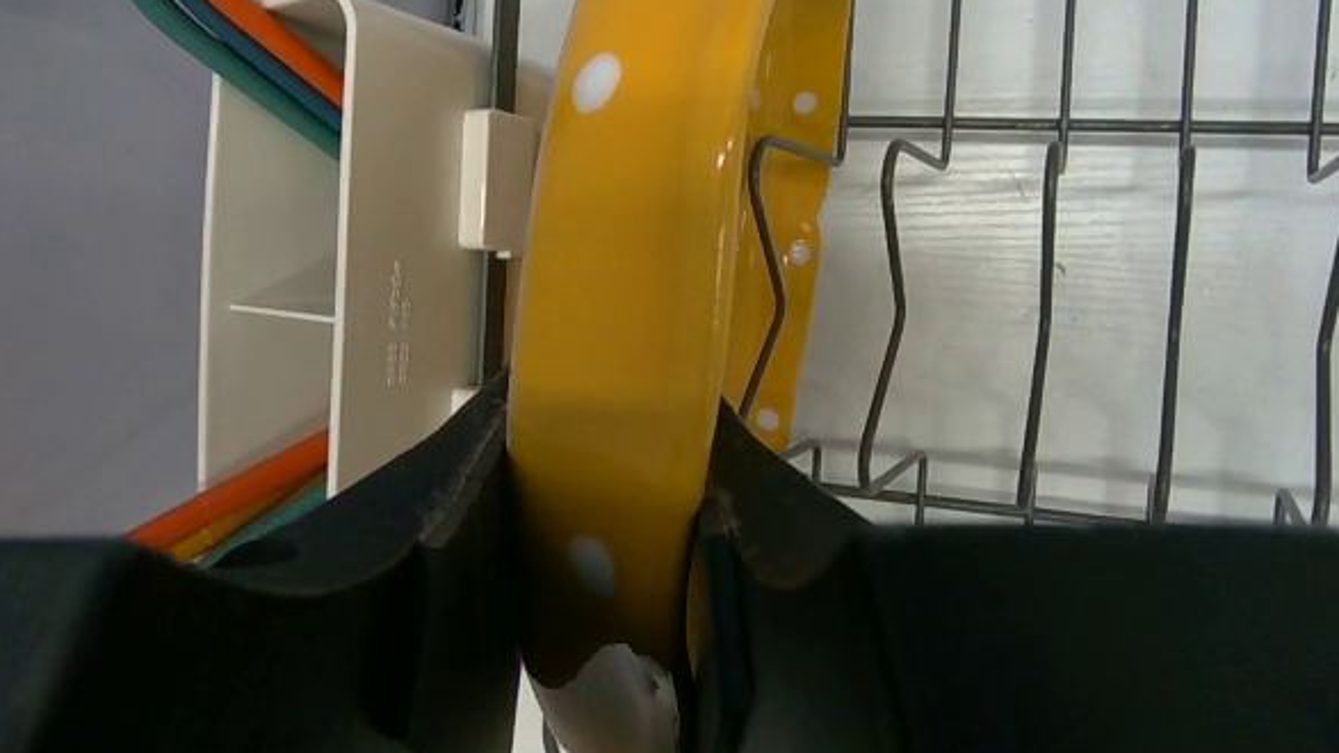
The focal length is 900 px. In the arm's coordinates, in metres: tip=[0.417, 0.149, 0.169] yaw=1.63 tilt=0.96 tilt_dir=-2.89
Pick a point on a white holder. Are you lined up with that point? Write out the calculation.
White holder: at (356, 247)
Going straight down, the gripper lands at: (741, 357)
Offset right in the picture ≈ -0.049 m
Offset up in the picture ≈ 0.024 m
Picture right, in the arm's axes = (cos(yaw), sin(yaw)) = (cos(1.63), sin(1.63)) = (-0.059, 0.998)
Picture up, in the arm's axes = (-sin(yaw), cos(yaw)) = (-0.998, -0.059)
Move = offset right · picture right + offset up · picture up = -0.049 · (-0.059, 0.998) + 0.024 · (-0.998, -0.059) = (-0.021, -0.050) m
New position = tip + move = (0.417, 0.149) + (-0.021, -0.050) = (0.396, 0.099) m
Distance to move = √((-0.021)² + (-0.050)²) = 0.054 m
Lined up (within 0.02 m)? 0.054 ≥ 0.02, so no
